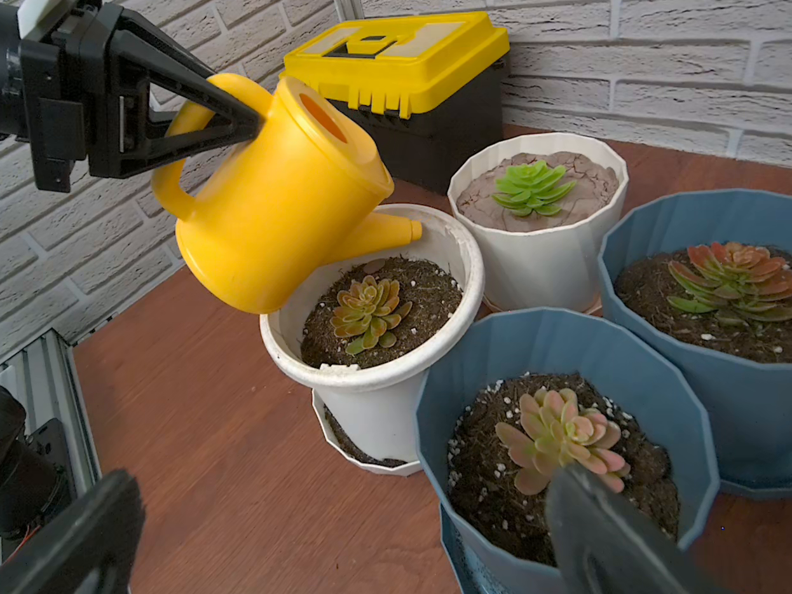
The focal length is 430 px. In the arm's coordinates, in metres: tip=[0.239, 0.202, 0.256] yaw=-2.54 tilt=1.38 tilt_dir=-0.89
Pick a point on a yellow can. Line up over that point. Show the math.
Yellow can: pixel (280, 204)
Going straight down, the gripper lands: below the image
Offset right in the image ≈ -0.054 m
Offset up in the image ≈ 0.172 m
Image right, in the arm's axes = (cos(yaw), sin(yaw)) = (cos(-2.54), sin(-2.54)) = (-0.824, -0.566)
Image up, in the arm's axes = (-sin(yaw), cos(yaw)) = (0.566, -0.824)
Move = offset right × image right + offset up × image up = -0.054 × (-0.824, -0.566) + 0.172 × (0.566, -0.824) = (0.142, -0.111) m
Target = tip + move = (0.239, 0.202) + (0.142, -0.111) = (0.381, 0.091) m
Distance to move = √(0.142² + (-0.111)²) = 0.180 m
Lined up before moving (within 0.02 m)? 0.180 ≥ 0.02, so no
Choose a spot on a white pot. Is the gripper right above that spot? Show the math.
White pot: pixel (372, 402)
Going straight down, the gripper lands: below the image
Offset right in the image ≈ -0.038 m
Offset up in the image ≈ 0.121 m
Image right, in the arm's axes = (cos(yaw), sin(yaw)) = (cos(-2.54), sin(-2.54)) = (-0.824, -0.566)
Image up, in the arm's axes = (-sin(yaw), cos(yaw)) = (0.566, -0.824)
Move = offset right × image right + offset up × image up = -0.038 × (-0.824, -0.566) + 0.121 × (0.566, -0.824) = (0.100, -0.078) m
Target = tip + move = (0.239, 0.202) + (0.100, -0.078) = (0.339, 0.124) m
Distance to move = √(0.100² + (-0.078)²) = 0.127 m
Lined up (within 0.02 m)? 0.127 ≥ 0.02, so no
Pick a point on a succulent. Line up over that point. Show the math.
Succulent: pixel (366, 313)
Going straight down, the gripper lands: below the image
Offset right in the image ≈ -0.038 m
Offset up in the image ≈ 0.186 m
Image right, in the arm's axes = (cos(yaw), sin(yaw)) = (cos(-2.54), sin(-2.54)) = (-0.824, -0.566)
Image up, in the arm's axes = (-sin(yaw), cos(yaw)) = (0.566, -0.824)
Move = offset right × image right + offset up × image up = -0.038 × (-0.824, -0.566) + 0.186 × (0.566, -0.824) = (0.137, -0.132) m
Target = tip + move = (0.239, 0.202) + (0.137, -0.132) = (0.376, 0.070) m
Distance to move = √(0.137² + (-0.132)²) = 0.190 m
Lined up before moving (within 0.02 m)? 0.190 ≥ 0.02, so no
